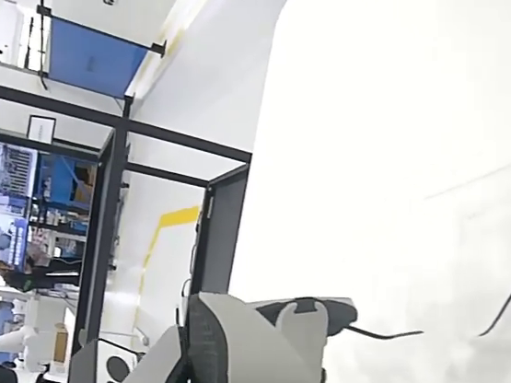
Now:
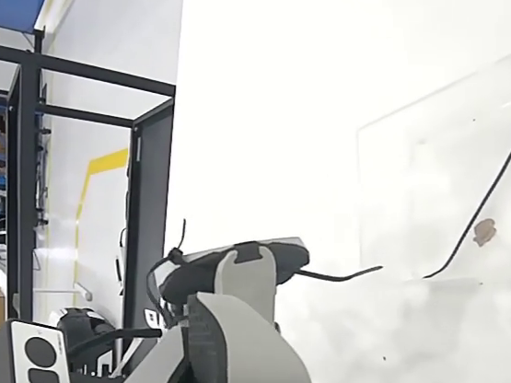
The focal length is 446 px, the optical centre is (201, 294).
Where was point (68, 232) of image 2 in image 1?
[134, 279]
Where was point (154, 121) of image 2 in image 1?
[228, 183]
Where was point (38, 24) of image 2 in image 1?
[128, 91]
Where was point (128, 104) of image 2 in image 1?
[205, 166]
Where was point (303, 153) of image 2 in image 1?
[363, 220]
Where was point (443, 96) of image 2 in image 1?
[492, 178]
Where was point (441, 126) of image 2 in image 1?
[489, 204]
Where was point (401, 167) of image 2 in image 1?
[452, 238]
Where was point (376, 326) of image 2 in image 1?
out of view
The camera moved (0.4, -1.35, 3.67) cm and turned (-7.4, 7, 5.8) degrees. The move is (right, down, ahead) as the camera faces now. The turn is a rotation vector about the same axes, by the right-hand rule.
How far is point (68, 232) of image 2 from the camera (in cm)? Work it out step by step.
In image 1: (134, 279)
Lens distortion: small
Corrected for the turn = (134, 279) rotated by (7.4, -7, -5.8) degrees = (72, 230)
Shift in x = 72 − 68 = 4 px, too small to triangulate
Depth by eye ≈ 385.6 cm
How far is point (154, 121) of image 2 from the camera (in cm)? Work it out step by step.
In image 1: (228, 183)
Lens distortion: small
Corrected for the turn = (228, 183) rotated by (7.4, -7, -5.8) degrees = (159, 120)
Shift in x = 159 − 154 = 5 px, too small to triangulate
Depth by eye ≈ 119.3 cm
